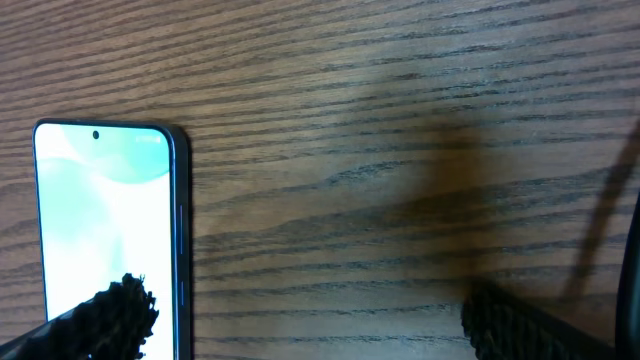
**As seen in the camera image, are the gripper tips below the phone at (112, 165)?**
Yes.

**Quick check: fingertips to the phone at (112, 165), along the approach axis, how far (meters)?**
About 0.043 m.

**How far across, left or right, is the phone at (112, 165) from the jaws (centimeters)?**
Probably 7.9 cm to the left.

